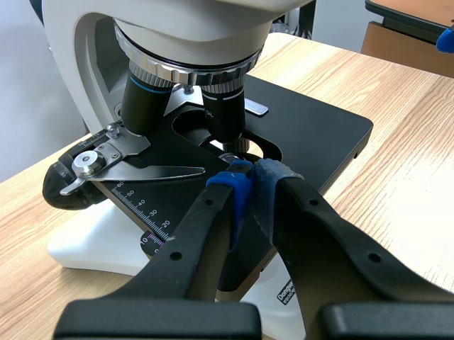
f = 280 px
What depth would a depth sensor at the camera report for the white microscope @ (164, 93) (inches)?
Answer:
Maybe 5.9 in.
